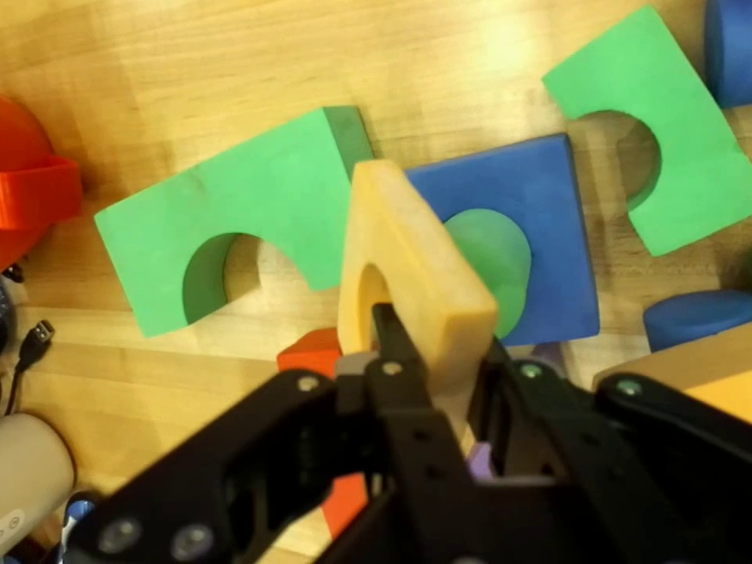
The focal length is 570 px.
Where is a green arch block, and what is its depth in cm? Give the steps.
Pixel: (627, 75)
Edge pixels: (596, 39), (716, 231)
Span in the image = sqrt((716 - 596)**2 + (231 - 39)**2) = 226 px
True span ~ 7.4 cm
Depth = focal length * true span / span in the image = 570 * 7.4 / 226 = 18.7 cm
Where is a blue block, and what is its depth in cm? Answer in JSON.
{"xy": [692, 316], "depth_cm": 20.2}
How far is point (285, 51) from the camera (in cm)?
27.8
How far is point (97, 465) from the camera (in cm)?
43.5
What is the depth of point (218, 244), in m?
0.300
